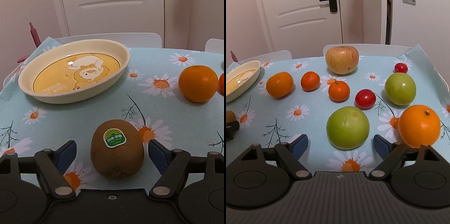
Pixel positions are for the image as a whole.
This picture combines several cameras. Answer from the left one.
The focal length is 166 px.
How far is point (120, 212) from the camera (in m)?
0.049
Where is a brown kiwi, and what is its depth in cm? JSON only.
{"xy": [116, 149], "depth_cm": 13.4}
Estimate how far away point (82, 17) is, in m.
1.154
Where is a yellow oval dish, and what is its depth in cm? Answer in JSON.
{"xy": [72, 73], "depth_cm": 29.7}
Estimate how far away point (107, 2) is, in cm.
104.0
